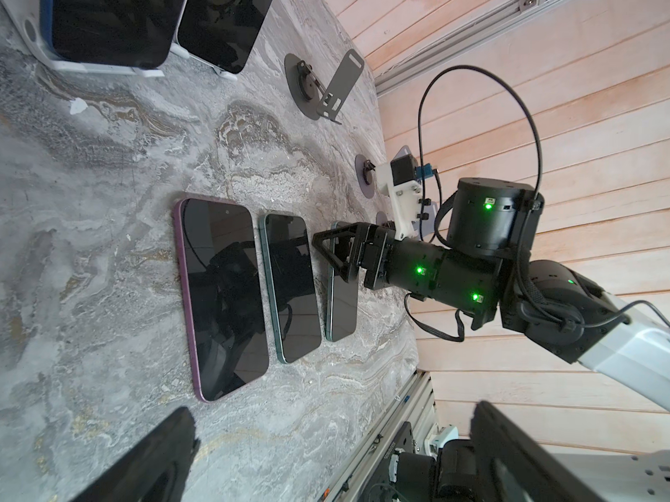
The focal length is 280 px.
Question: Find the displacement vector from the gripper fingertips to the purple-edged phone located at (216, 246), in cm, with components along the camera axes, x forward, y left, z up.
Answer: (13.7, 9.5, 6.0)

